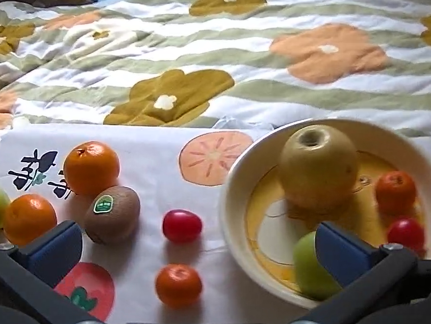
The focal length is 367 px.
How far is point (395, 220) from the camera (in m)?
0.277
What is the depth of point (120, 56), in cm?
104.3
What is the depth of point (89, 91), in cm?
94.3
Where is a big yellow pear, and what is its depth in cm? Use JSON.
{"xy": [319, 172], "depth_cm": 27.9}
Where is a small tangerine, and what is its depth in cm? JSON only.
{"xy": [395, 192], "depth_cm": 27.2}
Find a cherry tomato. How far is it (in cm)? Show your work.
Location: (182, 225)
Endpoints: (162, 227), (202, 227)
Span in the image = 202 − 162 = 40 px
Physical span ≈ 3.6 cm
Depth = focal length × physical span ÷ span in the image = 367 × 3.6 ÷ 40 = 33.0 cm
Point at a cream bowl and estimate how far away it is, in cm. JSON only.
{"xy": [234, 179], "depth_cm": 32.0}
